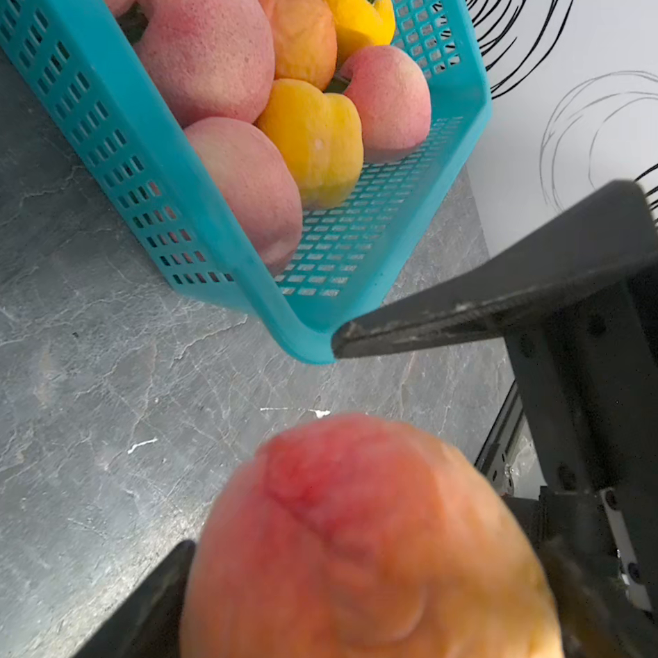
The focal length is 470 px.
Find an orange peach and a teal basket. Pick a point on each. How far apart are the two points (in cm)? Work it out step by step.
Orange peach: at (205, 45), depth ≈ 21.3 cm
Teal basket: at (399, 190), depth ≈ 30.6 cm
Difference across the image ≈ 10.4 cm
Depth difference = 30.6 - 21.3 = 9.3 cm
Distance = √(difference across the image² + depth difference²) = √(10.4² + 9.3²) = 14.0 cm
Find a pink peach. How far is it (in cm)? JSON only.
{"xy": [390, 92], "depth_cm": 31.1}
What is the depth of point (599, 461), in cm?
14.2
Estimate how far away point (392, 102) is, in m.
0.312
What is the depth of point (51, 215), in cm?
21.4
